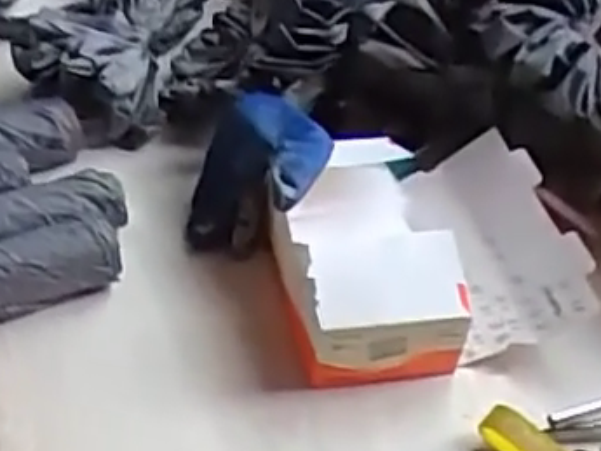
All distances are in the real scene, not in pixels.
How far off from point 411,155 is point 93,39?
330mm

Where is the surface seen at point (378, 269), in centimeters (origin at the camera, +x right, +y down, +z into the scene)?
(5.6, 3.2, 75.9)

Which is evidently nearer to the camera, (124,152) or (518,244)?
(518,244)

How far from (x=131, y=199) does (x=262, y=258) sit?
0.12m

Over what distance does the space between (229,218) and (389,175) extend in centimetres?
13.5

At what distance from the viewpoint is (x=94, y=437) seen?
0.70m

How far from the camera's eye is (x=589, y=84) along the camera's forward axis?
0.88m

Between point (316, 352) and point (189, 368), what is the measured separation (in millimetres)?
107

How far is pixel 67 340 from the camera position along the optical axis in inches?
30.77

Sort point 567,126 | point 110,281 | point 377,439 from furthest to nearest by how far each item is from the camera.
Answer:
point 567,126
point 110,281
point 377,439

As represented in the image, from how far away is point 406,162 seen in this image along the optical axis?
84.1 centimetres

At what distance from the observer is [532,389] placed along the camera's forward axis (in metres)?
0.74

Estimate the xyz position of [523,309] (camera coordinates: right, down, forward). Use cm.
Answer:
(16.4, 6.2, 78.3)

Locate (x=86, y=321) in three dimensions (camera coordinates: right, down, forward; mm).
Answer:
(-166, 74, 795)

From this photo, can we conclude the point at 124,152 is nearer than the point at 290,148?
No

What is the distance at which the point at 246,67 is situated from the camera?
0.97 metres

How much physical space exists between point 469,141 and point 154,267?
0.29 meters

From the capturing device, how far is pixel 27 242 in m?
0.77

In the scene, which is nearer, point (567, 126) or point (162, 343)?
point (162, 343)

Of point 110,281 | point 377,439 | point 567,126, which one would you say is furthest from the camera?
point 567,126

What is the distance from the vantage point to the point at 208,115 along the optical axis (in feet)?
3.14

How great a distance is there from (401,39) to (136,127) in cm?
25.6

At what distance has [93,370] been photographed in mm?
761
